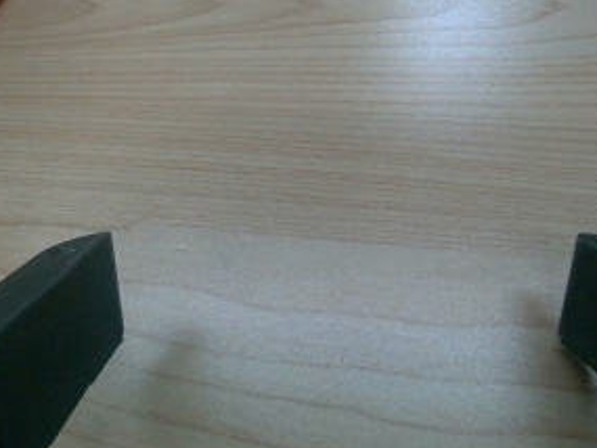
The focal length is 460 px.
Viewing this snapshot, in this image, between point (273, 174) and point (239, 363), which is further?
point (273, 174)

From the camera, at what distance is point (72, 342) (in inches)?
2.77

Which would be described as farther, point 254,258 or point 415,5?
point 415,5

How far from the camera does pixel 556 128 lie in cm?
12.3

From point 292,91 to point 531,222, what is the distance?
0.078m

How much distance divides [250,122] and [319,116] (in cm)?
2.1

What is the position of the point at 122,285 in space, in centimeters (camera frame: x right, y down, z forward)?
(-4.4, 1.5, 11.4)

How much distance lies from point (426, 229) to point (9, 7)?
0.183 meters

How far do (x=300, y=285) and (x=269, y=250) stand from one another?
1.3 cm

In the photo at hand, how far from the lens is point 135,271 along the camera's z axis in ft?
0.380

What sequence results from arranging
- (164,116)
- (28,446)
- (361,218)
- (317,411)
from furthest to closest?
(164,116) > (361,218) > (317,411) > (28,446)

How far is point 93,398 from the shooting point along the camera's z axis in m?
0.101

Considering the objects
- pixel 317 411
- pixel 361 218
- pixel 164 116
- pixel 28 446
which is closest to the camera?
pixel 28 446

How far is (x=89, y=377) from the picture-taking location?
7.6cm

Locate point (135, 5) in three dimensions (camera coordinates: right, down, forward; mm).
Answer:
(-62, -83, 171)

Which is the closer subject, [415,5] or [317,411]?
[317,411]

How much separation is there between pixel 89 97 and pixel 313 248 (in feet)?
0.308

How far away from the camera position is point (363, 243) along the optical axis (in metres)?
0.113

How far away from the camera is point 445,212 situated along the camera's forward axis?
0.114 metres

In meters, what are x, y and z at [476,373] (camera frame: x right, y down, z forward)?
(0.037, 0.031, 0.095)

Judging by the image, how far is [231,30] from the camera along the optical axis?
15.8 centimetres

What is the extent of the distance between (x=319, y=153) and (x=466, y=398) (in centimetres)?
7.1

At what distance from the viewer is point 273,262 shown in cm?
11.3
